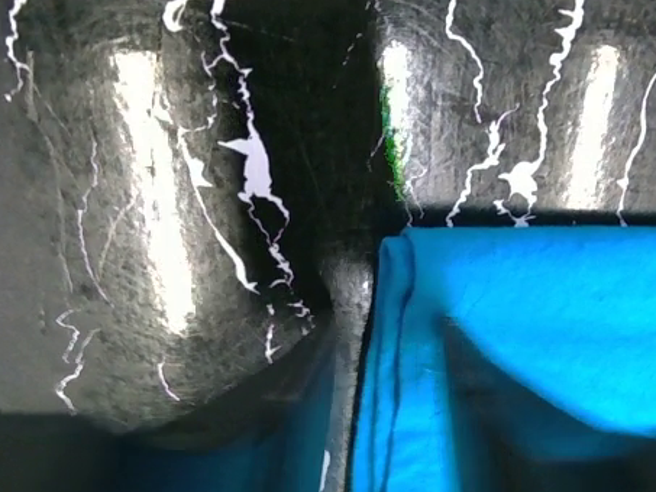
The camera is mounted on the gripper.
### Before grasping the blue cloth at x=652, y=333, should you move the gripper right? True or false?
True

